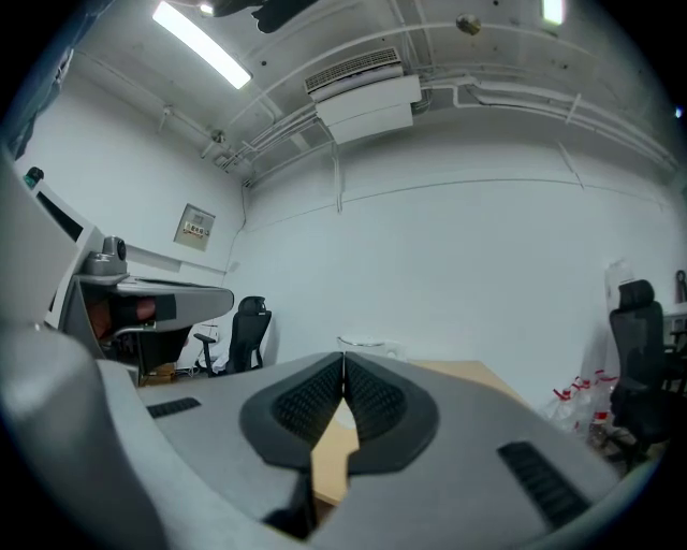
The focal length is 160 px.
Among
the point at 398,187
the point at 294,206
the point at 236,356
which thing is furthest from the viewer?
the point at 294,206

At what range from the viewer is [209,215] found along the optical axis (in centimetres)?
174.7

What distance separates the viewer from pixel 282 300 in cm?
154.0

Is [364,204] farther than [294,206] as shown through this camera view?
No

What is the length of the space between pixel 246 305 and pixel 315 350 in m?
0.686

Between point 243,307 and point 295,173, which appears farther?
point 295,173

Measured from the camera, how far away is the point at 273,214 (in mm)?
1918

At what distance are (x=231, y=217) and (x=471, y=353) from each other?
3.064 m

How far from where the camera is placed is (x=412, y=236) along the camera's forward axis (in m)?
1.143

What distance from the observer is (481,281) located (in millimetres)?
879

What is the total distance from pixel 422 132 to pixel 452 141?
347 mm

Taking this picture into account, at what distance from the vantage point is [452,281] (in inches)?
37.96

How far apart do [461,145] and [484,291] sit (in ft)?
4.513

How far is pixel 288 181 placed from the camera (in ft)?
6.481

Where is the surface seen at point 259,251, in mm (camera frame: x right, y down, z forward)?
(-1067, -264, 1873)

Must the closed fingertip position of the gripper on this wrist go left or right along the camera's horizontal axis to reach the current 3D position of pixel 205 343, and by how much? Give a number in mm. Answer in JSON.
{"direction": "left", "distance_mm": 1120}

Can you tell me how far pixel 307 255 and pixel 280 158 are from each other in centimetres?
166.1

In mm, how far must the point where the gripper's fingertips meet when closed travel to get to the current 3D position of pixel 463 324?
1125

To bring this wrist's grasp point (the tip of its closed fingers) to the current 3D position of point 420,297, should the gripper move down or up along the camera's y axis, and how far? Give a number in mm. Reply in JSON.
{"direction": "down", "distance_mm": 110}

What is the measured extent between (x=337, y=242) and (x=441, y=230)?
84.9cm

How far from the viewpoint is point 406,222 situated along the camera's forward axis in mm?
1186

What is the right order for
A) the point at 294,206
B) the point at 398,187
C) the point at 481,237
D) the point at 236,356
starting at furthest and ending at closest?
the point at 294,206 > the point at 398,187 > the point at 236,356 > the point at 481,237

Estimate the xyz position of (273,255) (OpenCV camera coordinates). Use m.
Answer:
(-0.813, -0.204, 1.743)

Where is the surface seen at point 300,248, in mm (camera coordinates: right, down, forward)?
(-451, -246, 1585)

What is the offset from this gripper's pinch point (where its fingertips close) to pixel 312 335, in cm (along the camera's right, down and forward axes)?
(-26.6, 48.3, 121.2)

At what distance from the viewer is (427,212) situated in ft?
3.701
